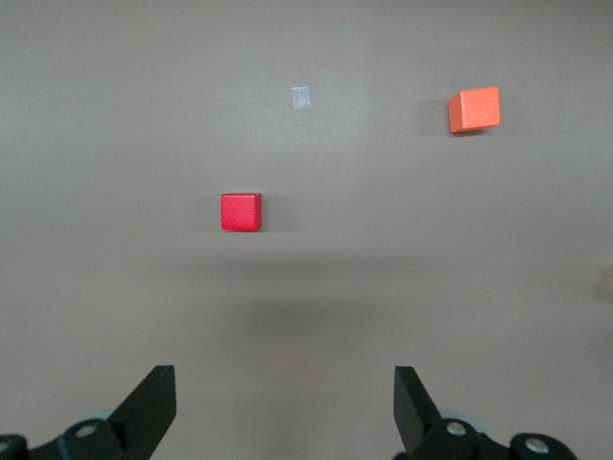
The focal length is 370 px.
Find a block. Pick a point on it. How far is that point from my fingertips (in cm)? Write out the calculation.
Where the fingertips would meet: at (286, 374), depth ≈ 16.4 cm
Block: at (473, 107), depth ≈ 48.2 cm
Ahead = object depth − fingertip depth = 48.2 − 16.4 = 31.8 cm
Right of the fingertips ≈ 22.5 cm
Down from the fingertips ≈ -22.7 cm
Distance = √(ahead² + right² + down²) = √(31.8² + 22.5² + (-22.7)²) = 45.1 cm
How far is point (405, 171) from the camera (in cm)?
54.1
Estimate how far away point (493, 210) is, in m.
0.547
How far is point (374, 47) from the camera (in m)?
0.515
